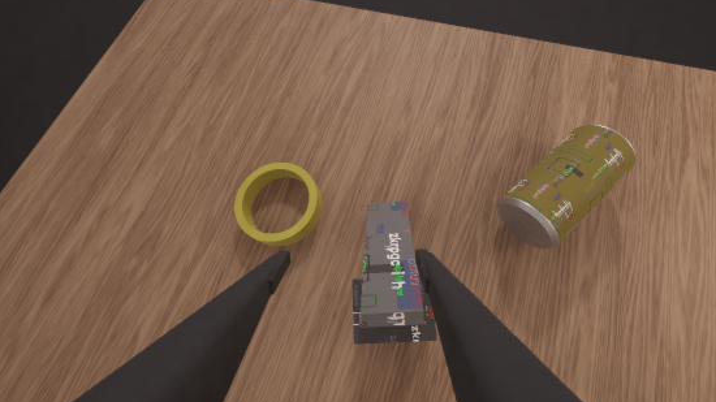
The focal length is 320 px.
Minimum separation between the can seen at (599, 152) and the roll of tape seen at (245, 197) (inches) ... 7.5
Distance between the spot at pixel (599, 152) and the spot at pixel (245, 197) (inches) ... 14.2
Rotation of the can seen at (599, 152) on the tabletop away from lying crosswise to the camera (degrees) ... 41
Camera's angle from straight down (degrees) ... 21
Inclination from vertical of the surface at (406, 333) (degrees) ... 90
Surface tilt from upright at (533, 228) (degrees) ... 0
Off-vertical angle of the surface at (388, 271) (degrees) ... 47
